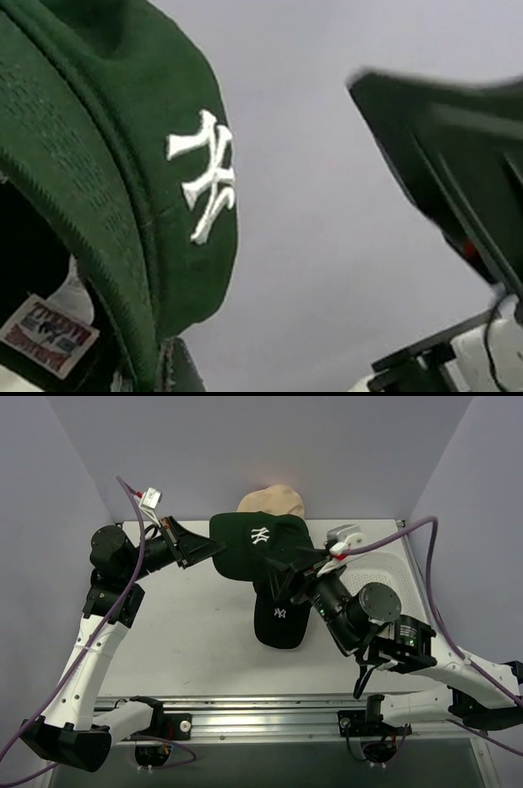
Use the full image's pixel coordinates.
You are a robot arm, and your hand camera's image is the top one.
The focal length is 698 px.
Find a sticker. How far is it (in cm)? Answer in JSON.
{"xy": [46, 336], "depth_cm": 17.4}
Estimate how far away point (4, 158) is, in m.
0.105
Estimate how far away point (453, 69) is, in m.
0.750
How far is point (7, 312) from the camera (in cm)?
18.0
